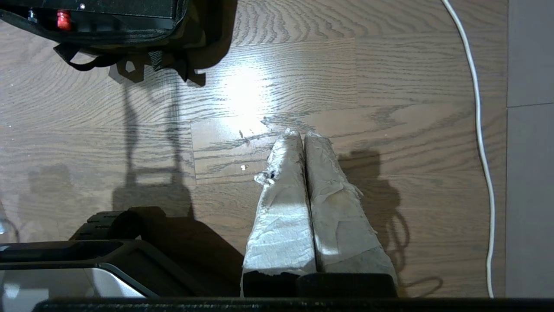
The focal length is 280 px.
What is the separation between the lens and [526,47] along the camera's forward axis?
46.3 centimetres

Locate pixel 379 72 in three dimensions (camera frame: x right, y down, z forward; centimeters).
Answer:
(19.5, -16.3, 52.0)

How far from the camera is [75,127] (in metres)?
0.56

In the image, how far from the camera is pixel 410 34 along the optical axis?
51.0 centimetres

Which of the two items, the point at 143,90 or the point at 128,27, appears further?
the point at 143,90

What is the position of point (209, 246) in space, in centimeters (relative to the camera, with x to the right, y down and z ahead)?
(-13.8, 18.4, 57.8)

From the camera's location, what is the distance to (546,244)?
45.1cm

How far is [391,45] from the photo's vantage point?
1.686ft

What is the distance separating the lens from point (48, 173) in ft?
1.90

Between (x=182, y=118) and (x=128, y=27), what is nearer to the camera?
(x=128, y=27)

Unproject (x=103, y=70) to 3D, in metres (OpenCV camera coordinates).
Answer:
(-0.342, -0.174, 0.548)

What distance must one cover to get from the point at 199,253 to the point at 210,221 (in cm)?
7.5

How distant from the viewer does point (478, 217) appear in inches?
21.29

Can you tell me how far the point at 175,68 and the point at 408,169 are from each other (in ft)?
1.61

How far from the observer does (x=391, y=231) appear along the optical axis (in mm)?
554

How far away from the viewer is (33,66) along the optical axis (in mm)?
555

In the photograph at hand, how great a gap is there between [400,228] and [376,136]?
0.623 ft

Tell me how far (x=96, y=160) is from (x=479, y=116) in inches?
29.84

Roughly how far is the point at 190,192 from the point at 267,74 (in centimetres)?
28.2

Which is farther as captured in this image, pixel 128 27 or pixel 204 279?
pixel 204 279

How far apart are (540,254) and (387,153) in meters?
0.30
